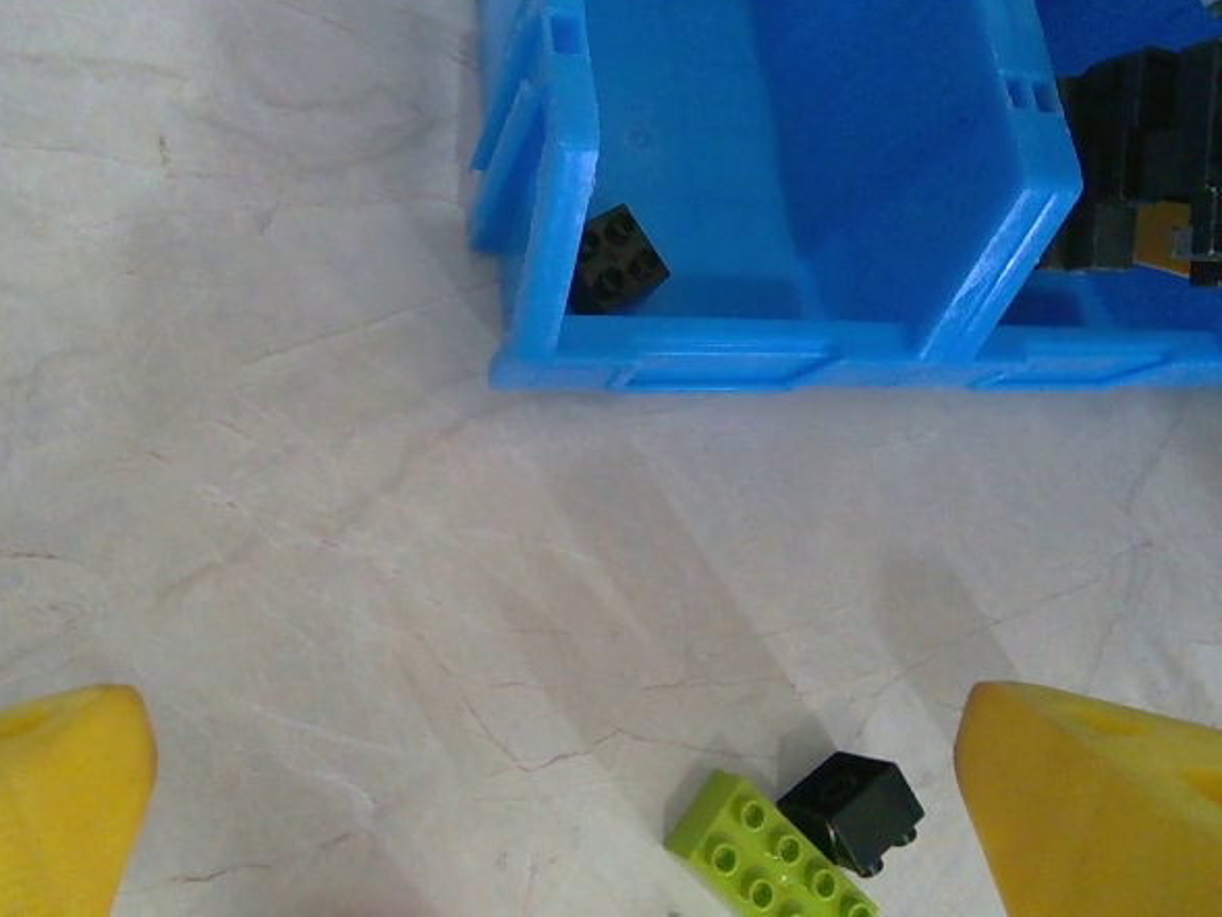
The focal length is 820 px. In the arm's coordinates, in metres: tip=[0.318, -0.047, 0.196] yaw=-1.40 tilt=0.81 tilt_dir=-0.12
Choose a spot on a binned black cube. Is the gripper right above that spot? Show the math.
Binned black cube: pixel (615, 258)
Going straight down, the gripper lands at: (386, 702)
Error right in the image ~ 0.070 m
Error up in the image ~ 0.150 m
Image right, in the arm's axes = (cos(yaw), sin(yaw)) = (cos(-1.40), sin(-1.40)) = (0.170, -0.985)
Image up, in the arm's axes = (-sin(yaw), cos(yaw)) = (0.985, 0.170)
Move = error right * image right + error up * image up = 0.070 * (0.170, -0.985) + 0.150 * (0.985, 0.170) = (0.160, -0.043) m
Goal = tip + move = (0.318, -0.047) + (0.160, -0.043) = (0.478, -0.090) m
Length of the move = sqrt(0.160**2 + (-0.043)**2) = 0.166 m
Lined up (within 0.02 m)? 0.166 >= 0.02, so no
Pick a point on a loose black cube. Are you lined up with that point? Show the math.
Loose black cube: pixel (853, 810)
Going straight down, the gripper lands at: (386, 702)
Error right in the image ~ 0.144 m
Error up in the image ~ -0.034 m
Image right, in the arm's axes = (cos(yaw), sin(yaw)) = (cos(-1.40), sin(-1.40)) = (0.170, -0.985)
Image up, in the arm's axes = (-sin(yaw), cos(yaw)) = (0.985, 0.170)
Move = error right * image right + error up * image up = 0.144 * (0.170, -0.985) + (-0.034) * (0.985, 0.170) = (-0.009, -0.148) m
Goal = tip + move = (0.318, -0.047) + (-0.009, -0.148) = (0.309, -0.195) m
Length of the move = sqrt((-0.009)**2 + (-0.148)**2) = 0.148 m
Lined up (within 0.02 m)? 0.148 >= 0.02, so no
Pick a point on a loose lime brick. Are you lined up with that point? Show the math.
Loose lime brick: pixel (766, 851)
Going straight down, the gripper lands at: (386, 702)
Error right in the image ~ 0.119 m
Error up in the image ~ -0.046 m
Image right, in the arm's axes = (cos(yaw), sin(yaw)) = (cos(-1.40), sin(-1.40)) = (0.170, -0.985)
Image up, in the arm's axes = (-sin(yaw), cos(yaw)) = (0.985, 0.170)
Move = error right * image right + error up * image up = 0.119 * (0.170, -0.985) + (-0.046) * (0.985, 0.170) = (-0.025, -0.125) m
Goal = tip + move = (0.318, -0.047) + (-0.025, -0.125) = (0.293, -0.172) m
Length of the move = sqrt((-0.025)**2 + (-0.125)**2) = 0.127 m
Lined up (within 0.02 m)? 0.127 >= 0.02, so no
